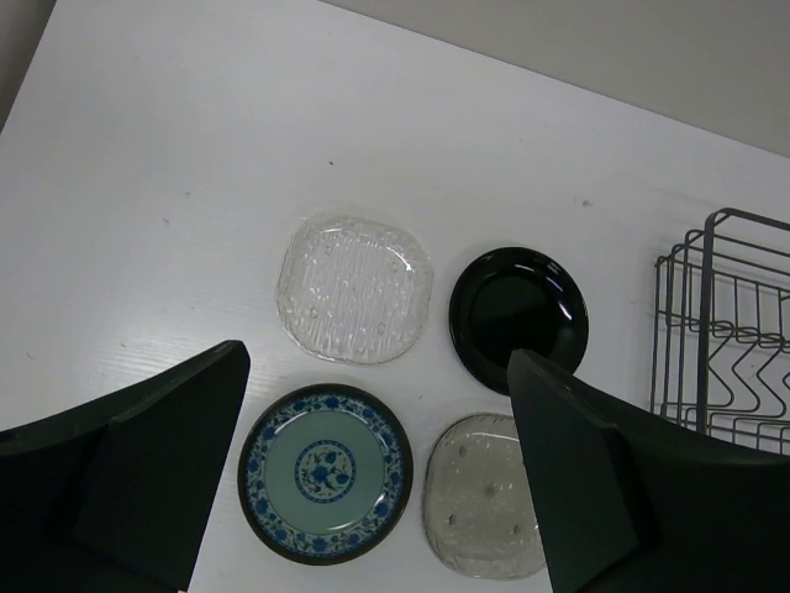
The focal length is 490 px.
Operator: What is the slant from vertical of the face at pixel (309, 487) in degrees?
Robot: around 89 degrees
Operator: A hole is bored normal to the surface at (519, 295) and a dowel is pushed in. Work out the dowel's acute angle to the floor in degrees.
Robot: around 89 degrees
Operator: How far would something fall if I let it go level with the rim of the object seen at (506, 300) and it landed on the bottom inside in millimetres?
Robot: around 12 mm
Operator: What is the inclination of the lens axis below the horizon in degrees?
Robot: around 73 degrees
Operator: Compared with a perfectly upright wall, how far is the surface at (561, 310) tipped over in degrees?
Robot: around 64 degrees
